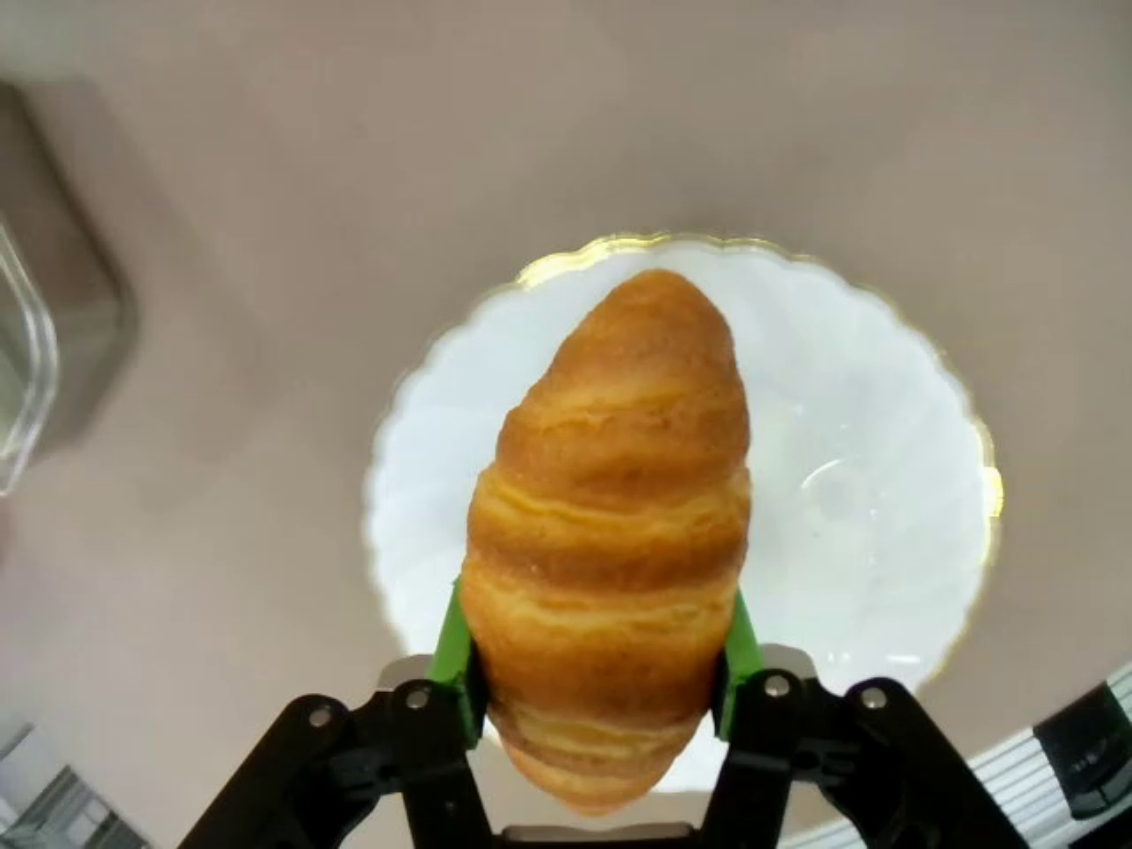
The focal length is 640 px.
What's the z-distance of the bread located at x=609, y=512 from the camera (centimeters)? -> 10.6 centimeters or so.
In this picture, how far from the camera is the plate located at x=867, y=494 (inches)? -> The depth is 7.4 inches.
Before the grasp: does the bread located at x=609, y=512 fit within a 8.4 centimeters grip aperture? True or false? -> True
